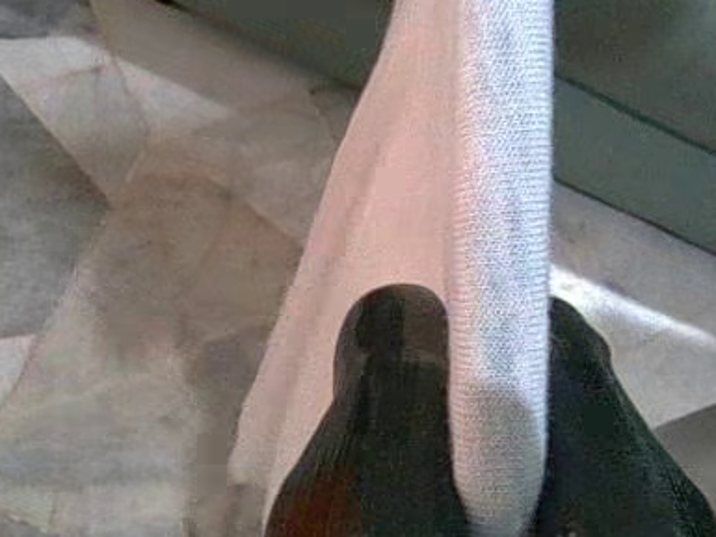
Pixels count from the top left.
Q: Next: depth of the point at x=631, y=333 minus depth of the point at x=564, y=400.
A: Approximately 91.2 centimeters.
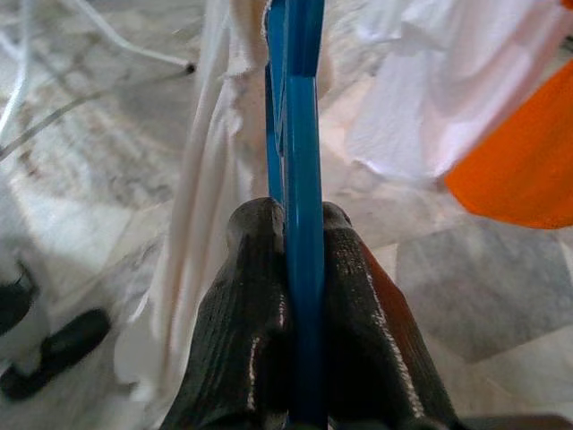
Q: Next: depth of the point at x=433, y=167 minus depth of the point at x=105, y=369.
A: Approximately 25.8 centimeters.
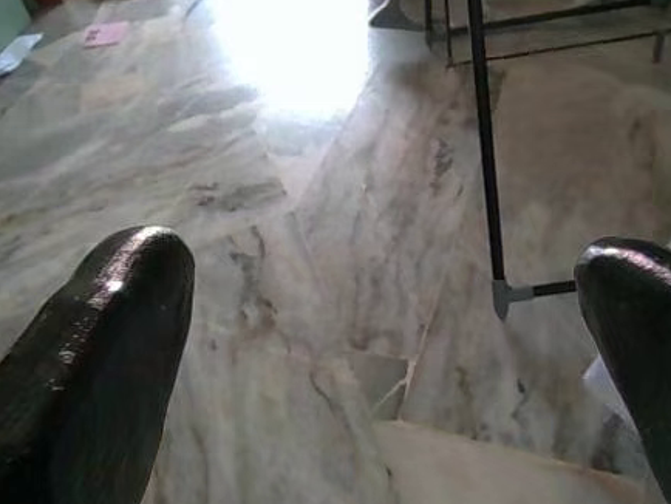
Q: Next: depth of the point at x=334, y=143 minus depth of the point at x=577, y=473.
A: Approximately 52.4 centimeters.
